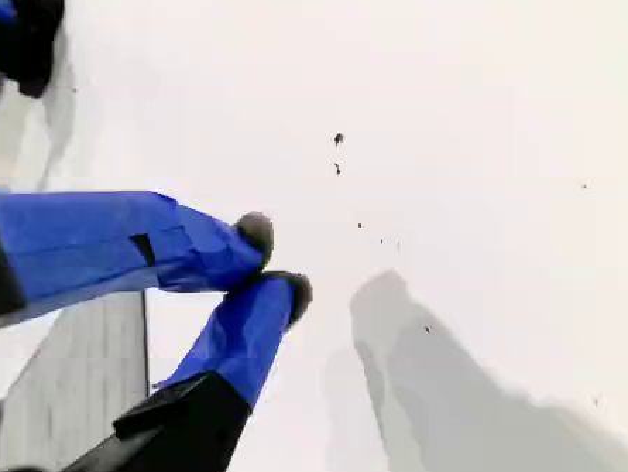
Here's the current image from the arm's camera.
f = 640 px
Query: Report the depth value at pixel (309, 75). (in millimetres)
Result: Approx. 194 millimetres
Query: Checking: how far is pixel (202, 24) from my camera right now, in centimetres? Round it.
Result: Approx. 27 centimetres
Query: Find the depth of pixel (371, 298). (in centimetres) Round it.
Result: Approx. 16 centimetres
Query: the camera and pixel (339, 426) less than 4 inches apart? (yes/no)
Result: No
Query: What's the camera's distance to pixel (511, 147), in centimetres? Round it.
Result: Approx. 13 centimetres
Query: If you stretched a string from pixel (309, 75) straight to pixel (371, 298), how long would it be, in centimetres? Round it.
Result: Approx. 8 centimetres
